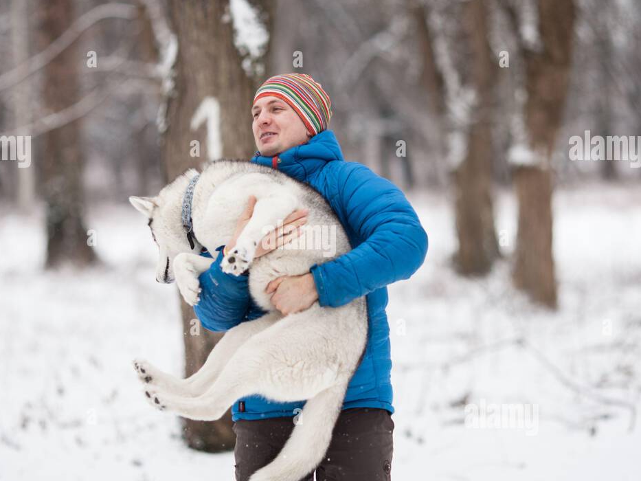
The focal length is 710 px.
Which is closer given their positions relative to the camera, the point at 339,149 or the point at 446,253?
the point at 339,149

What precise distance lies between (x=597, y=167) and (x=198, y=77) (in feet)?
150

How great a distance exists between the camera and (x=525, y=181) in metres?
8.86

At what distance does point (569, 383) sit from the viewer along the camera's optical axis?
5457mm

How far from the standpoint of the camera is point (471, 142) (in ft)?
39.3

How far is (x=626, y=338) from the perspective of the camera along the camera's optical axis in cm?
694

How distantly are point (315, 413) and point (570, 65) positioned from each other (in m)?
7.44

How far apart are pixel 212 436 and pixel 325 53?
1763 centimetres

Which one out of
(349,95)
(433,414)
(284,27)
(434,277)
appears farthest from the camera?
(349,95)

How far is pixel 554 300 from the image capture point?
887cm

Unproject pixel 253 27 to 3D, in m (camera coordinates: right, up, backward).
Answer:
(-0.45, 1.42, -4.76)

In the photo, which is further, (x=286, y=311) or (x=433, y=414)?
(x=433, y=414)

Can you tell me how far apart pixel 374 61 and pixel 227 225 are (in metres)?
22.2

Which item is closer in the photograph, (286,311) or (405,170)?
(286,311)

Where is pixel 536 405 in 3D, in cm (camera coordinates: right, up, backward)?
(179, -137, -589)

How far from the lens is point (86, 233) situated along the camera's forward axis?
40.2 feet

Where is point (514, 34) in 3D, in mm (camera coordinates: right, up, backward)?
(2377, 2524, -8889)

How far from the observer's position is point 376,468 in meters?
2.38

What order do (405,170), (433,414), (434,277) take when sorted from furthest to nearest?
(405,170), (434,277), (433,414)

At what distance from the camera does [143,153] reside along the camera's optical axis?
33.1 m

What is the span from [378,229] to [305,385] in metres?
0.58

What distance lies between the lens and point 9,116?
3188cm

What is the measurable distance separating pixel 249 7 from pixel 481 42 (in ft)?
27.9
